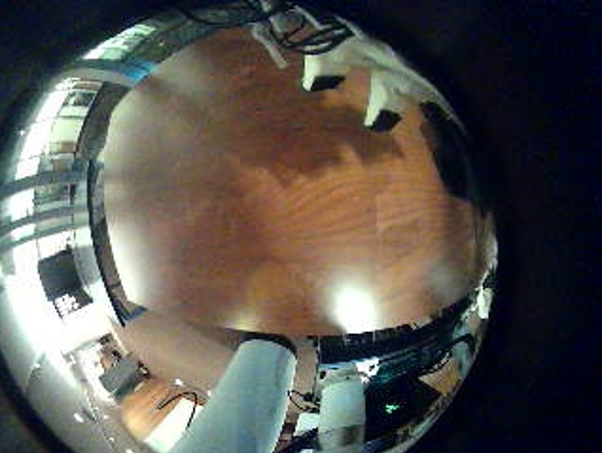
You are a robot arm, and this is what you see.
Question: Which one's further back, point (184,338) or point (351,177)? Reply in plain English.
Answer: That's point (184,338).

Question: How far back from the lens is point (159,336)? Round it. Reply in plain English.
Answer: 0.92 meters.

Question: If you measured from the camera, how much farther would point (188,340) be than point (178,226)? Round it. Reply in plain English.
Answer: Point (188,340) is farther by 0.79 meters.

